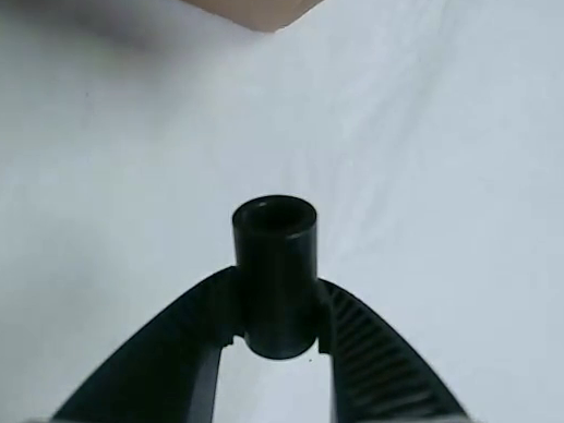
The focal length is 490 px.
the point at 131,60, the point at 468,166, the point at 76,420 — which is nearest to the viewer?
the point at 76,420

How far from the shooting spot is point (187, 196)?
20.5 centimetres

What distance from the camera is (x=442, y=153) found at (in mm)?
219

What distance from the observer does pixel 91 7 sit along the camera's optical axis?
0.19 metres

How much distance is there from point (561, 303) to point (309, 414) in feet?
0.45

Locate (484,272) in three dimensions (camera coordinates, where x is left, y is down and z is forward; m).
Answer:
(-0.096, 0.029, 0.231)

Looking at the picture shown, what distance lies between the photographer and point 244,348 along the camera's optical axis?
21.9cm

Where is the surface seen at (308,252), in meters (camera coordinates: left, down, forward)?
(-0.006, 0.010, 0.115)

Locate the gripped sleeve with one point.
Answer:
(276, 231)

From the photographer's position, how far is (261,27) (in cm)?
19.3

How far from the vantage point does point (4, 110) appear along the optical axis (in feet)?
0.62

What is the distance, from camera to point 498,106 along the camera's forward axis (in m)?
0.22

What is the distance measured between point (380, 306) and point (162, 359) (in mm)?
146

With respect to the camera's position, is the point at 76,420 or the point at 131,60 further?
the point at 131,60

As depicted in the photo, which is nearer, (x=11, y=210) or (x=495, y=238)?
(x=11, y=210)

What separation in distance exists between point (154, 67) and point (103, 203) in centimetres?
5.8

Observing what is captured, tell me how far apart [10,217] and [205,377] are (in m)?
0.14

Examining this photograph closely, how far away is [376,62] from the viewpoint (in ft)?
0.68
